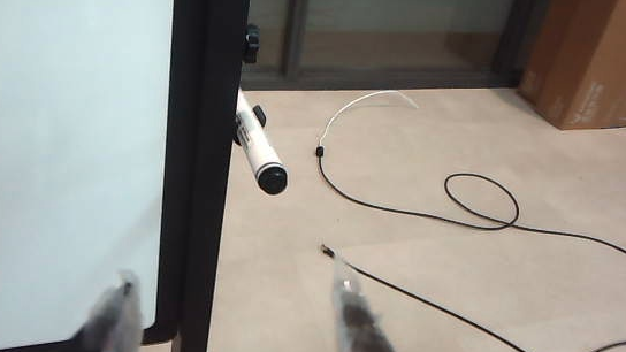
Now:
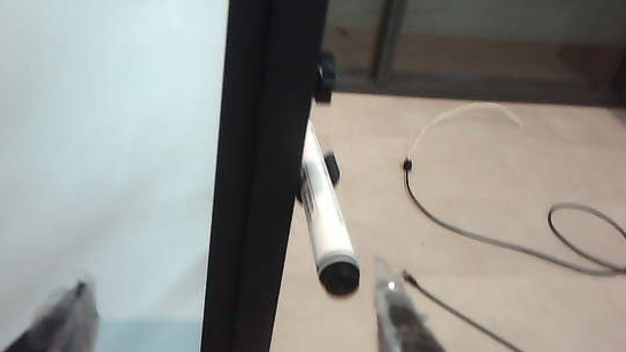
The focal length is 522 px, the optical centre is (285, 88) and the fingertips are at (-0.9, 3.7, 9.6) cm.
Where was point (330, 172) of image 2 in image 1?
[258, 117]
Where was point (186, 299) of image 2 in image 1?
[142, 239]
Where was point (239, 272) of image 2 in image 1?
[189, 204]
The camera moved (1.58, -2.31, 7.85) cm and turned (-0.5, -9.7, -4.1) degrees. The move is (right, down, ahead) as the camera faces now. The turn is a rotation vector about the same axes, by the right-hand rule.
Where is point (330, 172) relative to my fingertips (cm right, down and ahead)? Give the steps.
In image 1: (258, 117)
Lens distortion: small
Without the rotation = (258, 117) rotated by (0.5, 9.7, 4.1) degrees = (345, 114)
Parallax in y = 114 − 172 = -58 px
Pixels from centre = 114 − 88 = 26 px
Depth = (focal length × move down − pixels from centre × move ahead) / parallax = (522 × (-2.31) − 26 × 7.85) / (-58) = (-1205.82 − 204.1) / (-58) = -1409.92 / (-58) = 24.3 cm
Right of the camera = (x − centre x) × depth / focal length = (330 − 285) × 24.3 / 522 = 2.1 cm
Down from the camera = (y − centre y) × depth / focal length = (172 − 88) × 24.3 / 522 = 3.9 cm
Offset = (right, down, depth) − fingertips = (2.1, 3.9, 24.3) − (-0.9, 3.7, 9.6) = (3.0, 0.2, 14.7) cm
Is that point where the fingertips would close? no
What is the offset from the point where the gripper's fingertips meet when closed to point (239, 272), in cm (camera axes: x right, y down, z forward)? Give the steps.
In image 1: (189, 204)
Lens distortion: small
Without the rotation = (189, 204) rotated by (0.5, 9.7, 4.1) degrees = (271, 193)
Parallax in y = 193 − 272 = -79 px
Pixels from centre = 193 − 88 = 105 px
Depth = (focal length × move down − pixels from centre × move ahead) / parallax = (522 × (-2.31) − 105 × 7.85) / (-79) = (-1205.82 − 824.25) / (-79) = -2030.07 / (-79) = 25.7 cm
Right of the camera = (x − centre x) × depth / focal length = (239 − 285) × 25.7 / 522 = -2.3 cm
Down from the camera = (y − centre y) × depth / focal length = (272 − 88) × 25.7 / 522 = 9.1 cm
Offset = (right, down, depth) − fingertips = (-2.3, 9.1, 25.7) − (-0.9, 3.7, 9.6) = (-1.4, 5.4, 16.1) cm
Is that point where the fingertips would close? no
